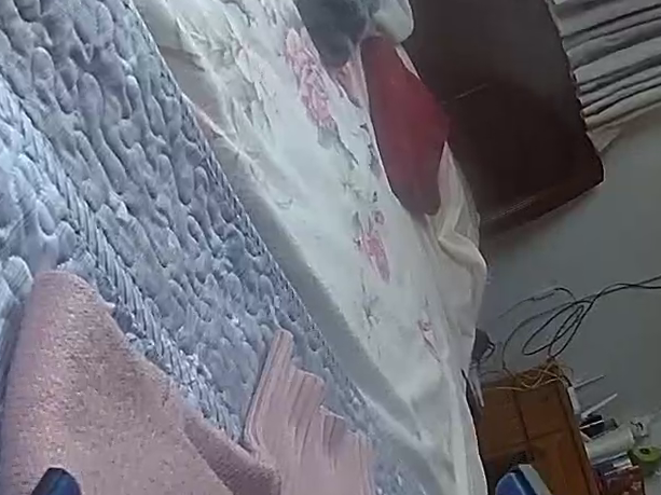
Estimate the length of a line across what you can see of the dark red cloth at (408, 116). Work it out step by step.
Physical span ~ 36.2 cm
Endpoints: (394, 42), (428, 215)
Span in pixels = sqrt((428 - 394)**2 + (215 - 42)**2) = 176 px
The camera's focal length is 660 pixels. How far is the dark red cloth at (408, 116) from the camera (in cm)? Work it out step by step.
Depth = focal length * physical span / span in pixels = 660 * 36.2 / 176 = 135.8 cm
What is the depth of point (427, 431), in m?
0.815
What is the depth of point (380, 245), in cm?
91.2
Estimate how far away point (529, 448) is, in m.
2.177
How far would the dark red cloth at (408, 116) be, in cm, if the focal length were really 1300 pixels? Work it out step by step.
Depth = focal length * physical span / span in pixels = 1300 * 36.2 / 176 = 267.4 cm
